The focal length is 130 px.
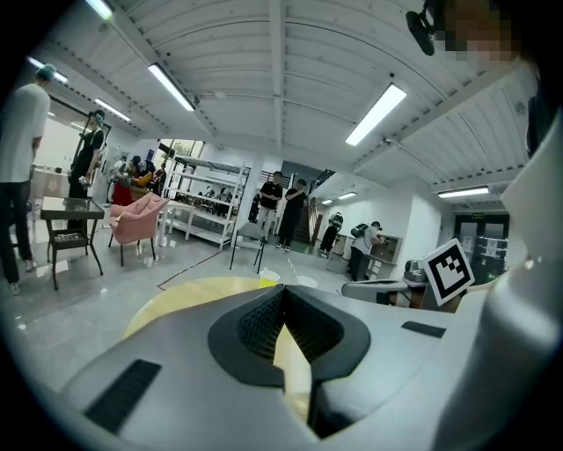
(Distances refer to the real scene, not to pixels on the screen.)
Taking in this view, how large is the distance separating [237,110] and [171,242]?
300.9 centimetres

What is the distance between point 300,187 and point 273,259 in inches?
73.44

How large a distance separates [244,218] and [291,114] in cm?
247.9

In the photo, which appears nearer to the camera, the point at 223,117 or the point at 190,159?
the point at 223,117

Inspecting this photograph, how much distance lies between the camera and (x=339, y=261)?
3676 millimetres

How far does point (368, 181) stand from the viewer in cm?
331.0

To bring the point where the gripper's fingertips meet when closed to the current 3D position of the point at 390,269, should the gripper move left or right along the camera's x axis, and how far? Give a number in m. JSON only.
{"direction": "right", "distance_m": 2.509}

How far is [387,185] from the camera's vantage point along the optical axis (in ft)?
10.900

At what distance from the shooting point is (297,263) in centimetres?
330.8

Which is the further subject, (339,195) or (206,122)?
(339,195)

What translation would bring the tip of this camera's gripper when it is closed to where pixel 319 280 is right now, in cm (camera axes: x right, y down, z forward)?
(74.3, 113.7, 247.3)

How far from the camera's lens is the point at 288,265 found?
2981mm

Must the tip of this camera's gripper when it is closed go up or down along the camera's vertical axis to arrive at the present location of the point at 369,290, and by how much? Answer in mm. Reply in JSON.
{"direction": "down", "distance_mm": 47}

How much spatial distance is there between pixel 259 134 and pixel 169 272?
3485 mm

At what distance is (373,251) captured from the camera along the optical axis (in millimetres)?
3381

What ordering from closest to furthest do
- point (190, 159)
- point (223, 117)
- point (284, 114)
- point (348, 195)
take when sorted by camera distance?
point (284, 114) → point (223, 117) → point (190, 159) → point (348, 195)

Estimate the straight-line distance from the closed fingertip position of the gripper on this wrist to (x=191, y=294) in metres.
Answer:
0.412

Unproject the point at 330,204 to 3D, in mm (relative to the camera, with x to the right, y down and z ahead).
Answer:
(2081, -819, 5705)

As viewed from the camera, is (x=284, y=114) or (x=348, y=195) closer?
(x=284, y=114)

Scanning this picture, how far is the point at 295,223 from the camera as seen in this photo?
3289 millimetres

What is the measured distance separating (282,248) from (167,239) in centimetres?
266.6

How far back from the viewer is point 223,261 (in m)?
2.232

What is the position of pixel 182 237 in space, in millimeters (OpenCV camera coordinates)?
(-2301, 325, 2606)

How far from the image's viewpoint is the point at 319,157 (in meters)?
3.275

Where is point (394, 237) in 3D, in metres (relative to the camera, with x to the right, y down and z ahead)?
(2.676, 0.343, 2.659)

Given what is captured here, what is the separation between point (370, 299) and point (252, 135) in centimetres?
399.5

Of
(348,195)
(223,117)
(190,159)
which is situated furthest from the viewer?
(348,195)
